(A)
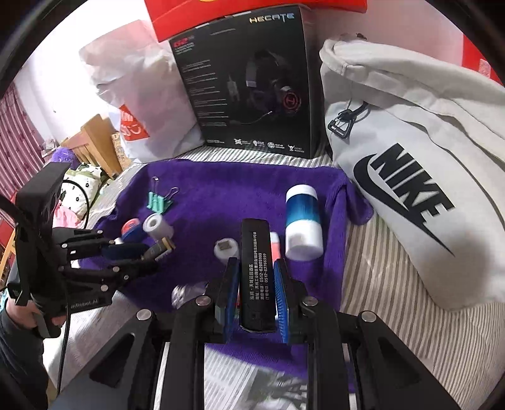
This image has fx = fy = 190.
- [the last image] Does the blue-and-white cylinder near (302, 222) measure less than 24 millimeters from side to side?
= no
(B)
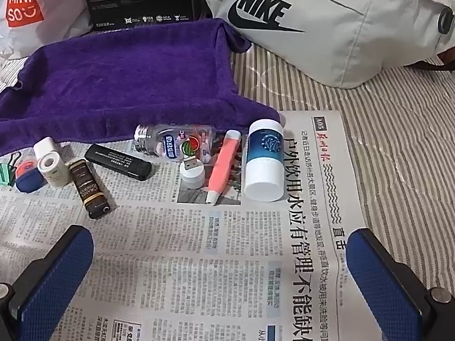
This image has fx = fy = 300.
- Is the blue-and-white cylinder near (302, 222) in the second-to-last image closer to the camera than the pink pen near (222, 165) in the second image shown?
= yes
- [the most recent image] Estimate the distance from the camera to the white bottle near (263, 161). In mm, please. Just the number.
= 262
